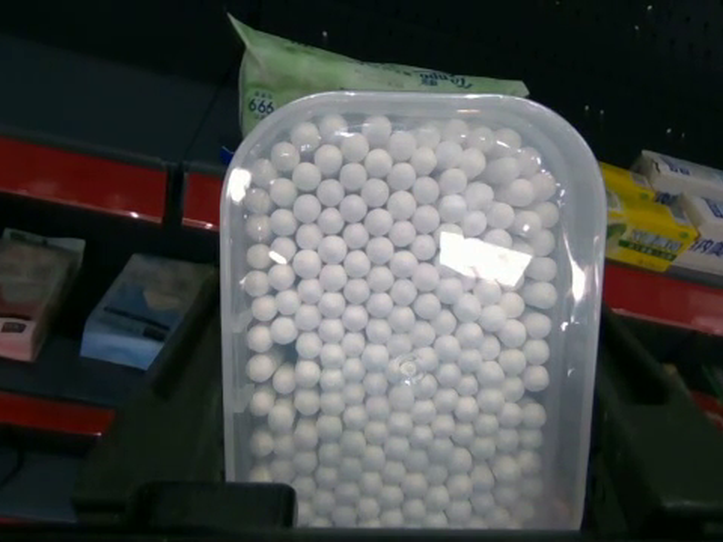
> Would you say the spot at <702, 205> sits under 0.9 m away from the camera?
Yes
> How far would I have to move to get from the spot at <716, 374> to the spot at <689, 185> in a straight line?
0.675 m
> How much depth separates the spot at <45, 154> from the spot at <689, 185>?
0.101 m
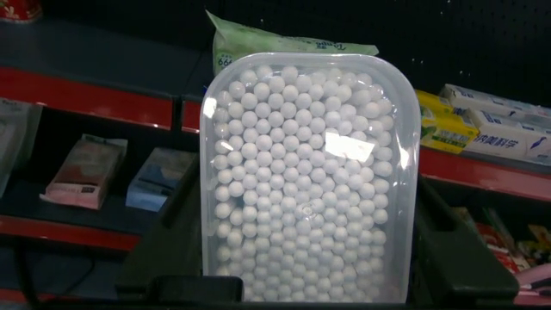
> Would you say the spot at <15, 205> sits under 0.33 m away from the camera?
No
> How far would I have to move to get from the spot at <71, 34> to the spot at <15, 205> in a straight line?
0.472 m
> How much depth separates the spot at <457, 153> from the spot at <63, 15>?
0.058 m
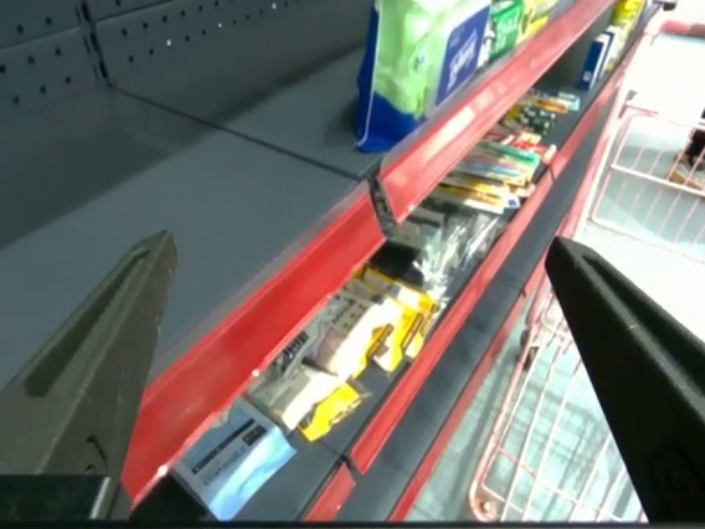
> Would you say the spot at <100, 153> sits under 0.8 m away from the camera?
Yes
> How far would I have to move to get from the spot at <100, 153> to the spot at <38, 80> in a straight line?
0.118 m
